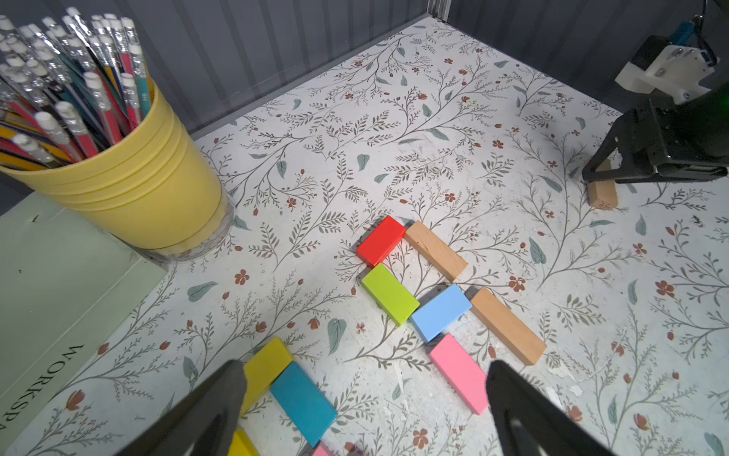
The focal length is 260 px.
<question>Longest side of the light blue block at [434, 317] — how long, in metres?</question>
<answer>0.062 m.</answer>
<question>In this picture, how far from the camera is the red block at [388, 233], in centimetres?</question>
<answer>30.4 cm.</answer>
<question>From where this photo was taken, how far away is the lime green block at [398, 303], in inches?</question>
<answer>10.5 in.</answer>
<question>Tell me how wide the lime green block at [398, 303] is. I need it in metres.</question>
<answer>0.031 m.</answer>
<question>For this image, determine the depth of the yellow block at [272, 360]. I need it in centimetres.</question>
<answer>24.3 cm.</answer>
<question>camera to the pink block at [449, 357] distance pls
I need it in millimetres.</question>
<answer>244 mm.</answer>
